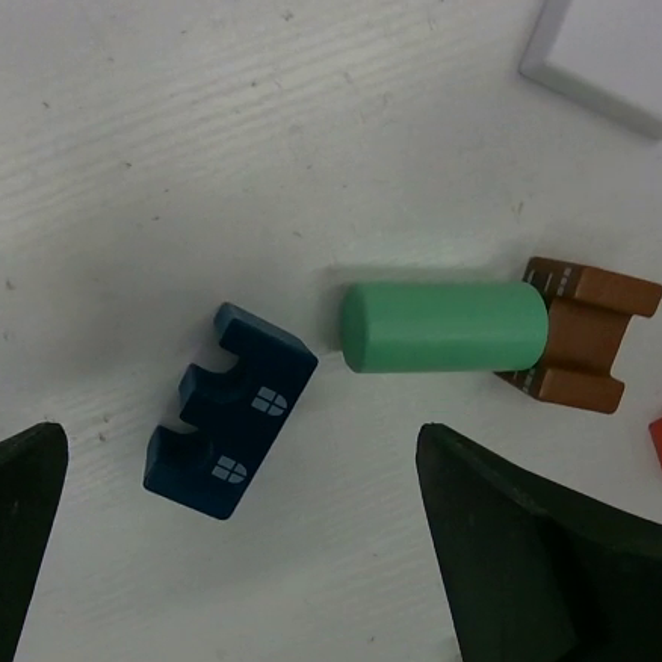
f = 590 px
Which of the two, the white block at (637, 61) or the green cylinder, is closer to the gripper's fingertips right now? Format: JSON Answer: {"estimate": "green cylinder"}
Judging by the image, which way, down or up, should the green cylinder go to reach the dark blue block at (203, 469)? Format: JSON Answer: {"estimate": "down"}
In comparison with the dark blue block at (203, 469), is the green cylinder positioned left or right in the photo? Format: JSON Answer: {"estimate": "right"}
